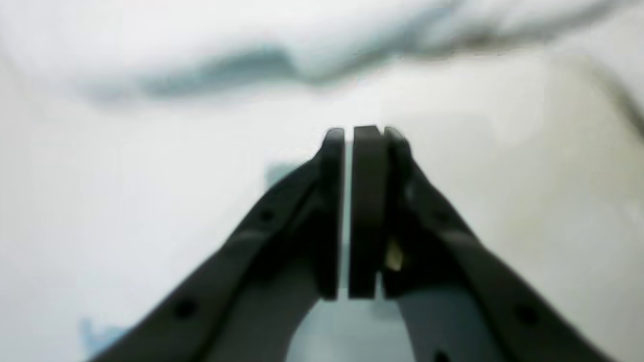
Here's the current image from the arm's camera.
depth to the spot at column 33, row 118 - 15 cm
the spot at column 308, row 84 depth from viewpoint - 14 cm
the spot at column 550, row 295 depth - 14 cm
the spot at column 33, row 118 ↔ the spot at column 24, row 286 distance - 6 cm
Euclidean the spot at column 217, row 2–the spot at column 308, row 84 - 4 cm
Euclidean distance the spot at column 386, row 116 to the spot at column 550, row 295 - 9 cm
measured depth of the spot at column 217, row 2 - 14 cm
